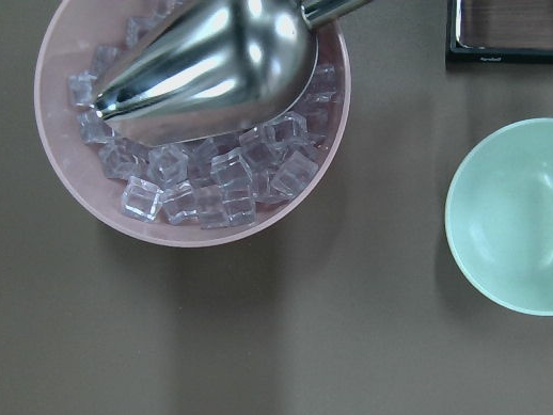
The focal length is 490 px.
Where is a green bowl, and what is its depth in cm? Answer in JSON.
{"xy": [546, 208], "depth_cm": 38.7}
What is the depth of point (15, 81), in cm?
41.2
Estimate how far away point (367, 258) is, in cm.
39.8
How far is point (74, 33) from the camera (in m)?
0.33
